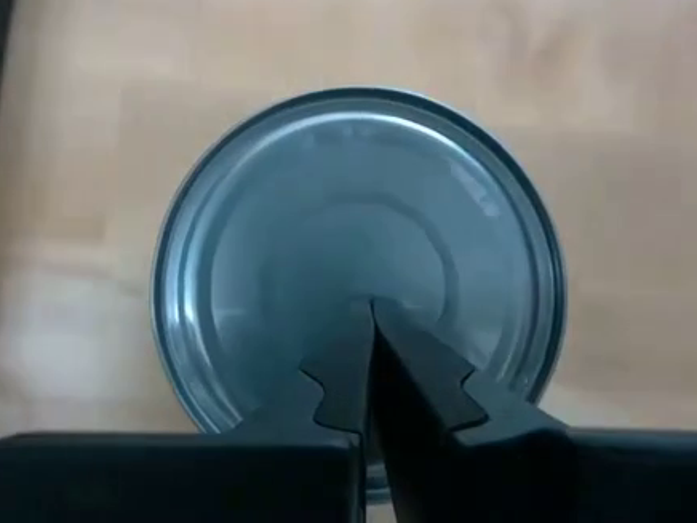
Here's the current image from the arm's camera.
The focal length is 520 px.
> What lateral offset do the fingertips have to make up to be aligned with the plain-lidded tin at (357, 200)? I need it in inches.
0.1 inches left
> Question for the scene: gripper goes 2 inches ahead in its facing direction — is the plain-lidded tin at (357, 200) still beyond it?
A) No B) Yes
A
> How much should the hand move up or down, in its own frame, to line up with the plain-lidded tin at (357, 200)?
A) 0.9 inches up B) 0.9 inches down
A
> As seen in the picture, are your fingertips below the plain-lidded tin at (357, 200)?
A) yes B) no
A
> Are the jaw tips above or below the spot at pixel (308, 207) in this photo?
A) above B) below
B
